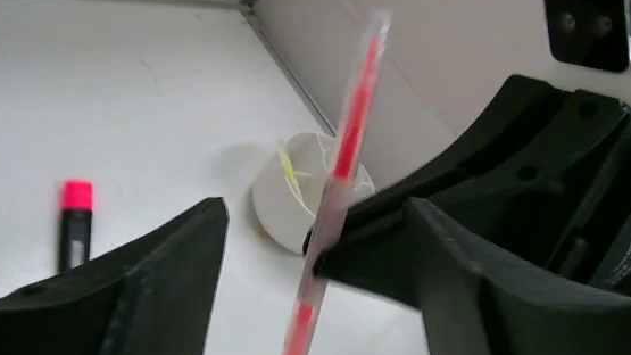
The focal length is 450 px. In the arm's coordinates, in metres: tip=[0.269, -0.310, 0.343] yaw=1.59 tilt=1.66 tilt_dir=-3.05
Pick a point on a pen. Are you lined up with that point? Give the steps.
Pen: at (341, 163)
Spot straight below the gripper: (315, 206)
Gap right in the image ≈ -0.002 m
Gap up in the image ≈ 0.005 m
Image right, in the arm's axes = (cos(yaw), sin(yaw)) = (cos(1.59), sin(1.59)) = (-0.019, 1.000)
Image up, in the arm's axes = (-sin(yaw), cos(yaw)) = (-1.000, -0.019)
Move = gap right · image right + gap up · image up = -0.002 · (-0.019, 1.000) + 0.005 · (-1.000, -0.019) = (-0.005, -0.002) m
Goal = tip + move = (0.269, -0.310) + (-0.005, -0.002) = (0.264, -0.312) m
Length of the move = √((-0.005)² + (-0.002)²) = 0.005 m
Lined up (within 0.02 m)? 0.005 < 0.02, so yes
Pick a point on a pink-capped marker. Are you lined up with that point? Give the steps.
Pink-capped marker: at (74, 220)
Spot straight below the gripper: (315, 206)
Gap right in the image ≈ -0.064 m
Gap up in the image ≈ 0.162 m (measured in the arm's xy plane; from this camera angle, the point appears below the landing spot)
Image right, in the arm's axes = (cos(yaw), sin(yaw)) = (cos(1.59), sin(1.59)) = (-0.019, 1.000)
Image up, in the arm's axes = (-sin(yaw), cos(yaw)) = (-1.000, -0.019)
Move = gap right · image right + gap up · image up = -0.064 · (-0.019, 1.000) + 0.162 · (-1.000, -0.019) = (-0.161, -0.067) m
Goal = tip + move = (0.269, -0.310) + (-0.161, -0.067) = (0.108, -0.377) m
Length of the move = √((-0.161)² + (-0.067)²) = 0.174 m
Lined up (within 0.02 m)? 0.174 ≥ 0.02, so no
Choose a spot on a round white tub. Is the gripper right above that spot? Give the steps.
Round white tub: at (279, 203)
Spot straight below the gripper: (315, 206)
Gap right in the image ≈ 0.127 m (measured in the arm's xy plane; from this camera angle, the point appears left of the landing spot)
Gap up in the image ≈ 0.247 m
Image right, in the arm's axes = (cos(yaw), sin(yaw)) = (cos(1.59), sin(1.59)) = (-0.019, 1.000)
Image up, in the arm's axes = (-sin(yaw), cos(yaw)) = (-1.000, -0.019)
Move = gap right · image right + gap up · image up = 0.127 · (-0.019, 1.000) + 0.247 · (-1.000, -0.019) = (-0.249, 0.122) m
Goal = tip + move = (0.269, -0.310) + (-0.249, 0.122) = (0.020, -0.188) m
Length of the move = √((-0.249)² + 0.122²) = 0.277 m
Lined up (within 0.02 m)? 0.277 ≥ 0.02, so no
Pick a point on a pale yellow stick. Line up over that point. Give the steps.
Pale yellow stick: at (290, 168)
Spot straight below the gripper: (315, 206)
Gap right in the image ≈ 0.117 m (measured in the arm's xy plane; from this camera angle, the point appears left of the landing spot)
Gap up in the image ≈ 0.268 m
Image right, in the arm's axes = (cos(yaw), sin(yaw)) = (cos(1.59), sin(1.59)) = (-0.019, 1.000)
Image up, in the arm's axes = (-sin(yaw), cos(yaw)) = (-1.000, -0.019)
Move = gap right · image right + gap up · image up = 0.117 · (-0.019, 1.000) + 0.268 · (-1.000, -0.019) = (-0.270, 0.112) m
Goal = tip + move = (0.269, -0.310) + (-0.270, 0.112) = (-0.001, -0.198) m
Length of the move = √((-0.270)² + 0.112²) = 0.292 m
Lined up before moving (within 0.02 m)? 0.292 ≥ 0.02, so no
